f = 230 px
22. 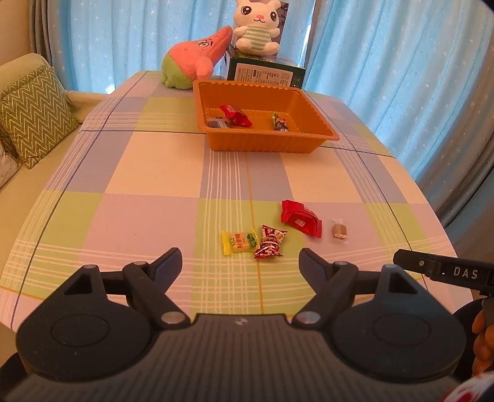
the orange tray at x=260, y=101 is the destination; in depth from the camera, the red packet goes farther
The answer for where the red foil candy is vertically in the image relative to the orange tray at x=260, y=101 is down.
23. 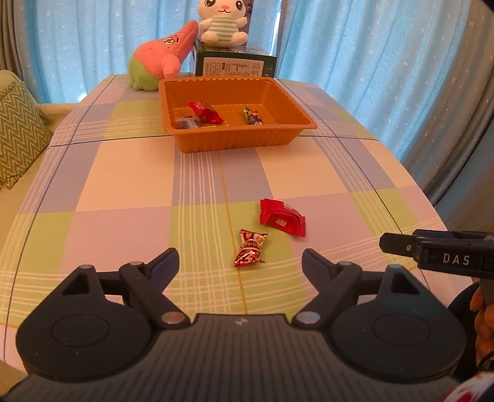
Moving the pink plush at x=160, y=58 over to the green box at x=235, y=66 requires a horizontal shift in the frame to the right.
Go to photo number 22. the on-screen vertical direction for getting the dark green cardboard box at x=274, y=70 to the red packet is down
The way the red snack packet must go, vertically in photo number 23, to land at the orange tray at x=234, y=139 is up.
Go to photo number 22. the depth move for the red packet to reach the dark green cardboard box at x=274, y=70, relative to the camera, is farther
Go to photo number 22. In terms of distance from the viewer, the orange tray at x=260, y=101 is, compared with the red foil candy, farther.
